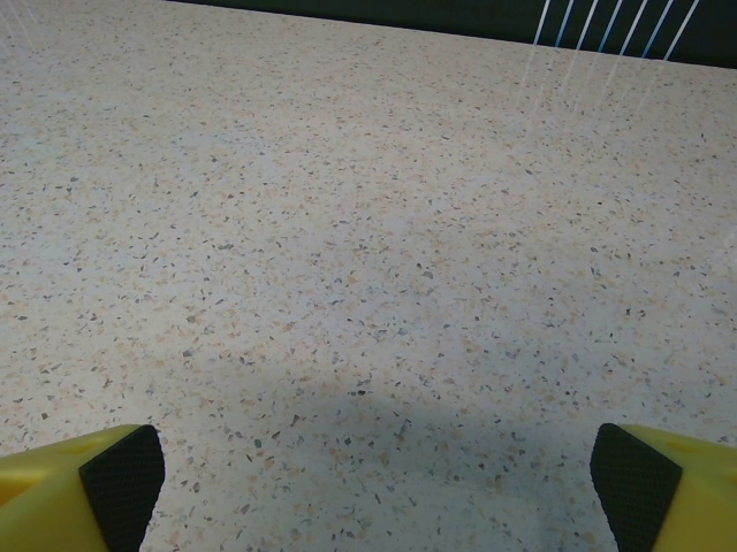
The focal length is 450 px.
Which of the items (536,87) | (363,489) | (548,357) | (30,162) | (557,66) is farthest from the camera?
(557,66)

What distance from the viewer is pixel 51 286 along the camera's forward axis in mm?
208

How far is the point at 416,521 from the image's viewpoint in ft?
0.499

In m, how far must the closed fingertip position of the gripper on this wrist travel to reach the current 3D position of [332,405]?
0.087

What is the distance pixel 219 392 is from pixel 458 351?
0.100 m

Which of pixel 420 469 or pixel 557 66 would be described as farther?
pixel 557 66

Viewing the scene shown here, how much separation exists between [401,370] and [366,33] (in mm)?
322

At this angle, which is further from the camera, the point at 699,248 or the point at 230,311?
the point at 699,248

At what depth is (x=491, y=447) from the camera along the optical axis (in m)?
0.169

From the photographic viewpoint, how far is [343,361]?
0.189 m

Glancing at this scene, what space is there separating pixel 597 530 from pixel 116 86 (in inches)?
15.00

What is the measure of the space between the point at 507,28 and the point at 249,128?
251 millimetres

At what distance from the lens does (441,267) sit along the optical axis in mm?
224

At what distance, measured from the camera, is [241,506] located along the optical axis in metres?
0.153

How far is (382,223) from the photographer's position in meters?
0.241

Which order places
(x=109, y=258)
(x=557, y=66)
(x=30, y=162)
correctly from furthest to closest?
(x=557, y=66) > (x=30, y=162) > (x=109, y=258)

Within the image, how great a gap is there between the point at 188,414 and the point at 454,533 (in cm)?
10.6

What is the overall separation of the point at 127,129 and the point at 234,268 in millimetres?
146

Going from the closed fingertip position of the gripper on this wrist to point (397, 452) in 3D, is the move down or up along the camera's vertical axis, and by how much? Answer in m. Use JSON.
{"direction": "down", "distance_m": 0.029}

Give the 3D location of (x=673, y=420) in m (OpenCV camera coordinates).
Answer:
(0.121, 0.056, 0.178)

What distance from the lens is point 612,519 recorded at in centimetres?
8.6

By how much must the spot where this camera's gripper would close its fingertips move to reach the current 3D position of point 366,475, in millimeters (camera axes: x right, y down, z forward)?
(-3, 35, 68)

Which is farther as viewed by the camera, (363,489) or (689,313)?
(689,313)

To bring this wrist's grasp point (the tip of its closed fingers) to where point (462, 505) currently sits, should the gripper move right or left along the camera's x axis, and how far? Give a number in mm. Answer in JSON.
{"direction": "right", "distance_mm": 31}

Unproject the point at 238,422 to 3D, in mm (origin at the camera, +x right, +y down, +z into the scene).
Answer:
(-50, 54, 171)

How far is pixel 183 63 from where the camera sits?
1.130ft

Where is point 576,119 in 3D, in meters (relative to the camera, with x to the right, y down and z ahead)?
(0.145, -0.114, 0.315)
